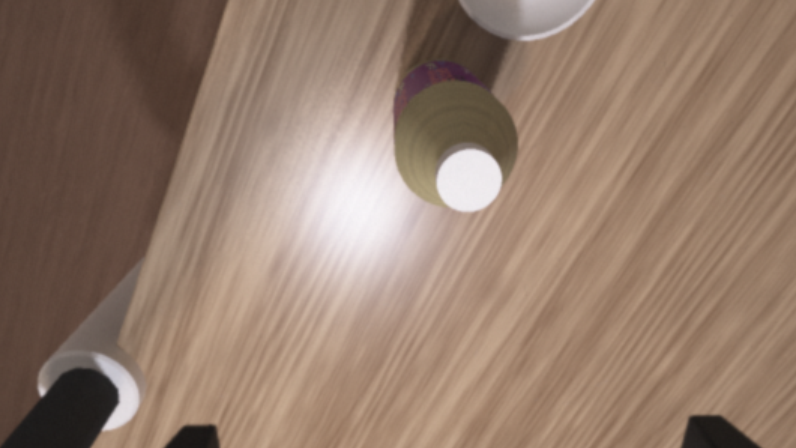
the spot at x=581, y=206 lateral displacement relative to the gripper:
right 151 mm
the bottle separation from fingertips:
219 mm
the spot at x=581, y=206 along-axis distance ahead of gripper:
377 mm
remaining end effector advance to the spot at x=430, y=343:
375 mm
